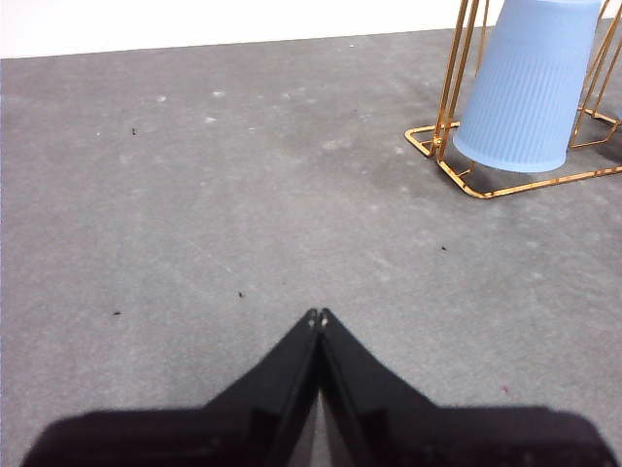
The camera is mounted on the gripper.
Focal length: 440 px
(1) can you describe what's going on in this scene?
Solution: a dark gripper reaches in from the bottom over a mostly bare grey surface with a few small specks on it. in the top right there's a light blue ribbed cup-like object, wider end down, with a gold wire rack around it.
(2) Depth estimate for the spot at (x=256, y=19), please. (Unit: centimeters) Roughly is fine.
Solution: 66 centimeters
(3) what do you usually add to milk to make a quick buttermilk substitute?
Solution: lemon juice or vinegar
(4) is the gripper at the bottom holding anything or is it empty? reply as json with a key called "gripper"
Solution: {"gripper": "empty"}
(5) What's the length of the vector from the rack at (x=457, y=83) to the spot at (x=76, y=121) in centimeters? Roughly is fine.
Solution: 37 centimeters
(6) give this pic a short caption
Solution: blue ribbed cup by a gold wire rack
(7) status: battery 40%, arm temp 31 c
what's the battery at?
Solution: 40%
